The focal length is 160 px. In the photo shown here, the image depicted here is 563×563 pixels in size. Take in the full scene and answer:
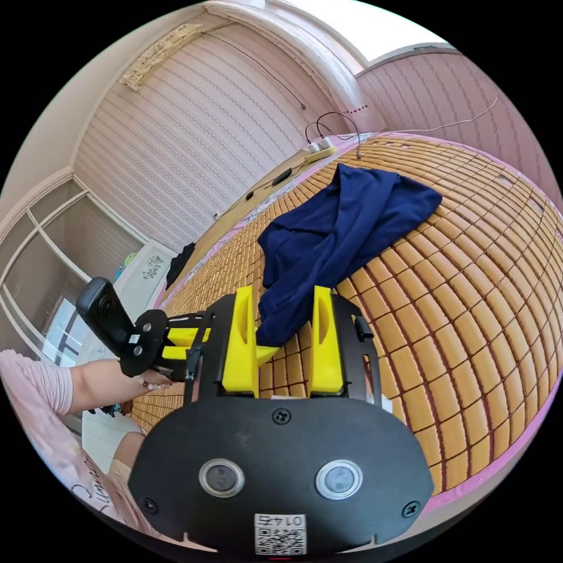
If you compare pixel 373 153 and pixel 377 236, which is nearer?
pixel 377 236

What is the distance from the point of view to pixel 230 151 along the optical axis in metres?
1.102

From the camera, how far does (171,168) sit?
44.01 inches

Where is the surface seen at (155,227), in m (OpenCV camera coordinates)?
(-1.583, -0.738, 1.592)

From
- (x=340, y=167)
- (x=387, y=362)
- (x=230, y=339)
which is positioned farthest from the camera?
(x=340, y=167)

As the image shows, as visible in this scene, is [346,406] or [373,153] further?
[373,153]

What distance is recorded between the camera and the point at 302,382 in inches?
6.27

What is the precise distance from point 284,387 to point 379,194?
28.4 centimetres

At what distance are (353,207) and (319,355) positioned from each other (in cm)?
21.2

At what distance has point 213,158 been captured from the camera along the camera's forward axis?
3.695 feet

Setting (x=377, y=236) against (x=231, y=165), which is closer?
(x=377, y=236)

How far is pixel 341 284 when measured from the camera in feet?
0.645

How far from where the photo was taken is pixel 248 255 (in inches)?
17.47

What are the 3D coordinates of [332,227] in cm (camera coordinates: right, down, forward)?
(7.1, -8.6, 21.8)

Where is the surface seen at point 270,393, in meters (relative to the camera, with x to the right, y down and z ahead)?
(-0.016, 0.127, 0.173)

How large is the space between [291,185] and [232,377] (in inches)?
28.06

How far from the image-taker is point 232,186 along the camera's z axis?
4.450 feet

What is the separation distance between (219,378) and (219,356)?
0.036 ft

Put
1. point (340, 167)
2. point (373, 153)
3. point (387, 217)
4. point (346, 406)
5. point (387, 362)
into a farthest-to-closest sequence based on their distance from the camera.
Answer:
point (373, 153), point (340, 167), point (387, 217), point (387, 362), point (346, 406)

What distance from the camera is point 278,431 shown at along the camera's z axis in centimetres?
3.9

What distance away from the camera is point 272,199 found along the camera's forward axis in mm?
644

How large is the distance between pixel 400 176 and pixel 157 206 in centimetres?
212.6

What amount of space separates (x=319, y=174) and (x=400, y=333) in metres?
0.555
